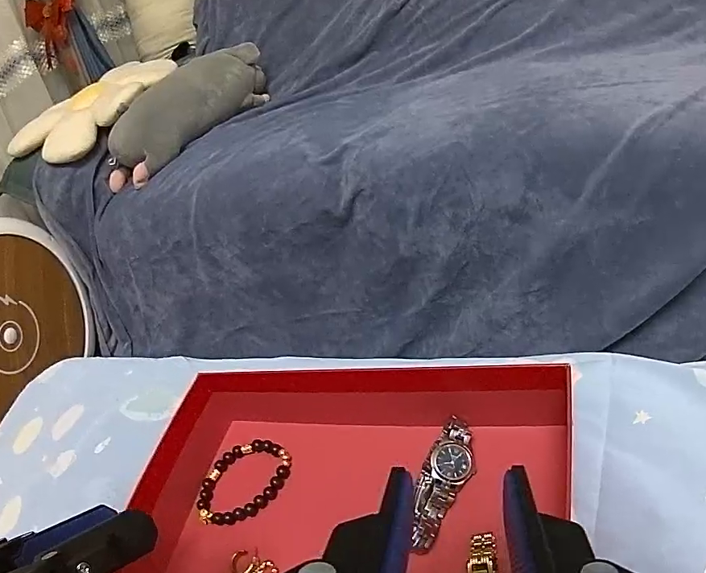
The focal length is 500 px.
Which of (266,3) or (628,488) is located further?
(266,3)

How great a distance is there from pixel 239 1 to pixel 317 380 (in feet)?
4.594

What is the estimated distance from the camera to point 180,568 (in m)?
0.260

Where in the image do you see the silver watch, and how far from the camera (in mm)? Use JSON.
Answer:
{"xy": [445, 477], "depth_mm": 242}

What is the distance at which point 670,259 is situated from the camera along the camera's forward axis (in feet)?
1.875

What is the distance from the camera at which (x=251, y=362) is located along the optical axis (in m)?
0.400

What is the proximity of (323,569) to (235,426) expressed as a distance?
28.4cm

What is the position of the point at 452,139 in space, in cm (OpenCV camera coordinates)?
(13.5, -21.3, 68.2)

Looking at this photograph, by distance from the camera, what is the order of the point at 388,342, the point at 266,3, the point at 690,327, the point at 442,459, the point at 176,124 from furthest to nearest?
the point at 266,3 > the point at 176,124 > the point at 388,342 > the point at 690,327 > the point at 442,459

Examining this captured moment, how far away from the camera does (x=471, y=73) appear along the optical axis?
2.763 ft

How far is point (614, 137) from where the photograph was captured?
0.569 m

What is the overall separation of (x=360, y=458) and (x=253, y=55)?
1164mm

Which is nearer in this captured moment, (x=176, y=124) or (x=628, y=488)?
(x=628, y=488)

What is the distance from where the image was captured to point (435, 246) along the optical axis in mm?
737

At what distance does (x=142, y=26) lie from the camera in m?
1.491

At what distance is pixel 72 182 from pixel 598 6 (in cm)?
121.5

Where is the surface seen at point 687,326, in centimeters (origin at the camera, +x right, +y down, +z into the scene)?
(46.8, 4.5, 58.5)

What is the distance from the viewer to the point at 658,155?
1.779 ft
